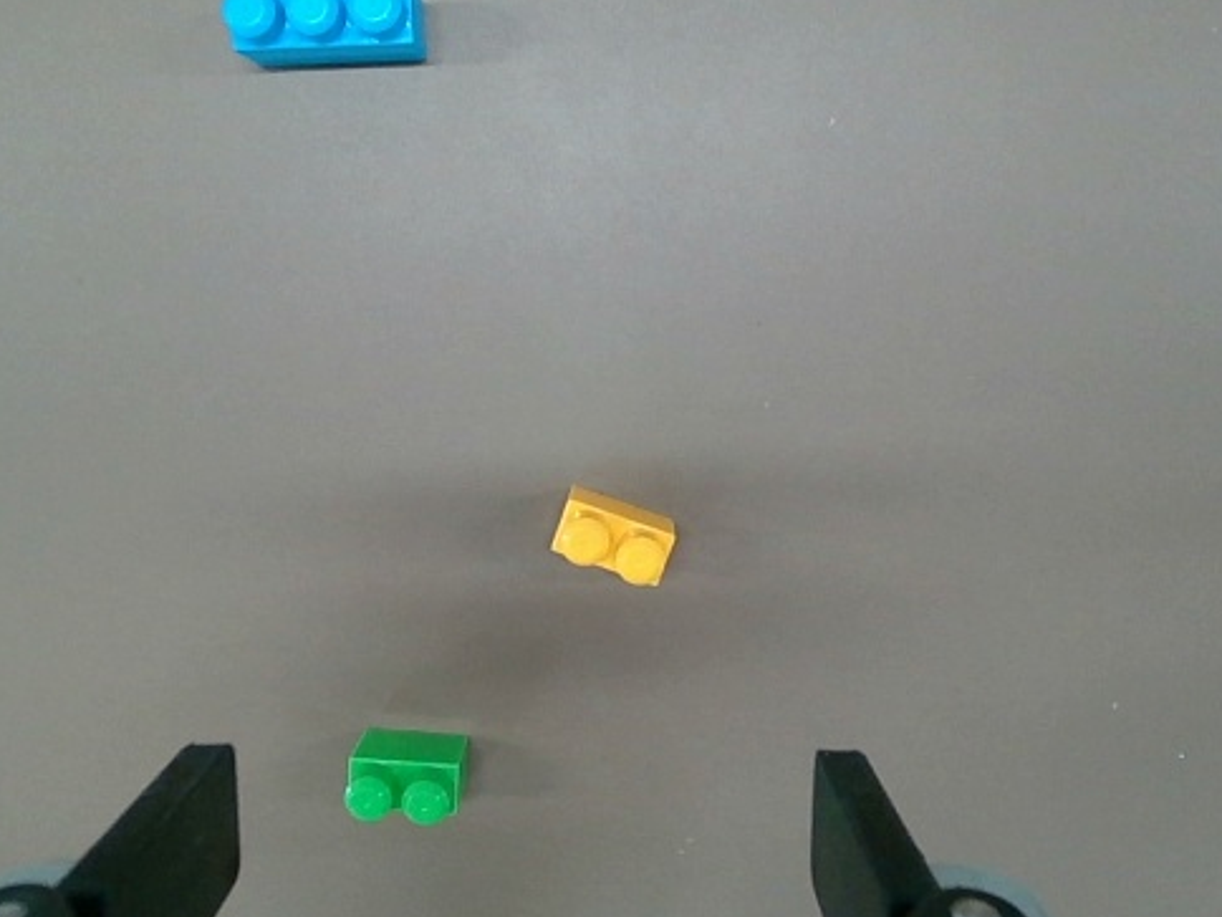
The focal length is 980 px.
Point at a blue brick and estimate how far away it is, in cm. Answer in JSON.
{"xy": [311, 23], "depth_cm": 48.4}
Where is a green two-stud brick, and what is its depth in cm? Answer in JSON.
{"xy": [400, 769], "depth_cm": 54.7}
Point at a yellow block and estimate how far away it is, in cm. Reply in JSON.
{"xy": [602, 531], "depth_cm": 52.0}
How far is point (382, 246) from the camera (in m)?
0.55
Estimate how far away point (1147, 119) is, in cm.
53.8
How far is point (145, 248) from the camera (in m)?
0.55
